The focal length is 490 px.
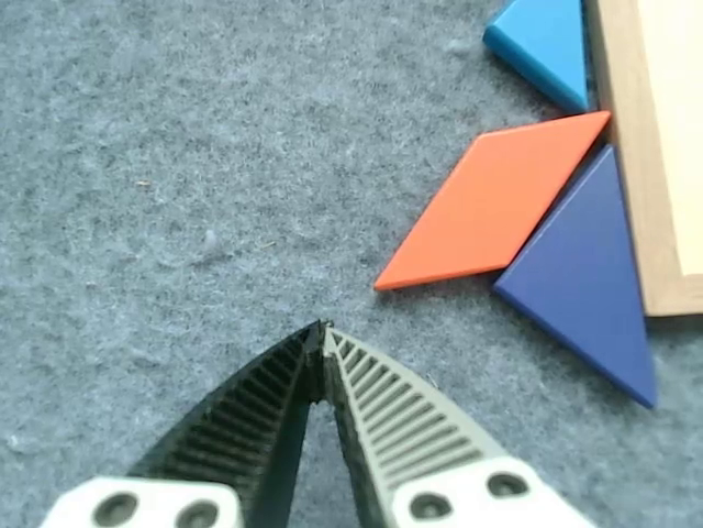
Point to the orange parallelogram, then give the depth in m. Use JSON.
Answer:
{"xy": [494, 198], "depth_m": 0.125}

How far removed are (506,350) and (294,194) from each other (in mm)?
72

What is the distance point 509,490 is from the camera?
0.248 ft

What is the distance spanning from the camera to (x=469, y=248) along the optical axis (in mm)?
125

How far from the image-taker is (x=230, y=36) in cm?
14.8

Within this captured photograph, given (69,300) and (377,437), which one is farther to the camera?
(69,300)

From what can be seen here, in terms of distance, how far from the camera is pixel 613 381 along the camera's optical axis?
0.12 m

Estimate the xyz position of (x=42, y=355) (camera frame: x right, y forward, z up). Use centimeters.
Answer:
(-9.1, 14.6, -2.6)

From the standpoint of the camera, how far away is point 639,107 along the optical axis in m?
0.13

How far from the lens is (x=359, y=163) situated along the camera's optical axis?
14.0cm

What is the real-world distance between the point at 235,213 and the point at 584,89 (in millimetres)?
99

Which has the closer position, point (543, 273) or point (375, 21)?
point (543, 273)

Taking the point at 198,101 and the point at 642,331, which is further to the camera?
the point at 198,101

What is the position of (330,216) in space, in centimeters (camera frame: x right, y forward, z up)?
(-0.6, 13.9, 1.4)

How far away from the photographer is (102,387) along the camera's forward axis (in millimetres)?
143

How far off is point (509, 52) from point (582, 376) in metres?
0.09

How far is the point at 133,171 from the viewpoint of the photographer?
14.8 cm

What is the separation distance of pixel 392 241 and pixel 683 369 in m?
0.08
